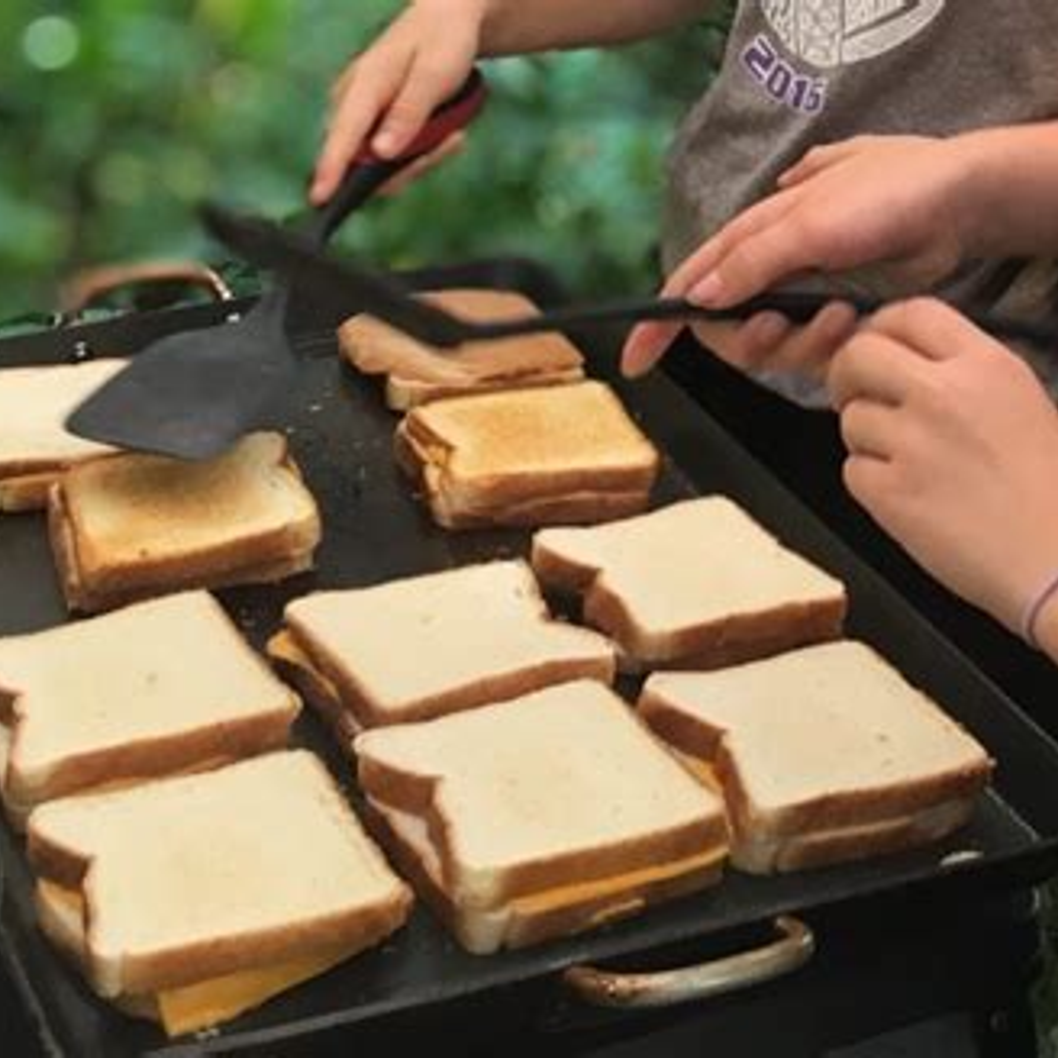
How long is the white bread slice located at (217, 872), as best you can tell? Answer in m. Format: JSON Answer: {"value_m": 0.12}
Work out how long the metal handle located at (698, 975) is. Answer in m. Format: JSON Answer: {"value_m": 0.08}
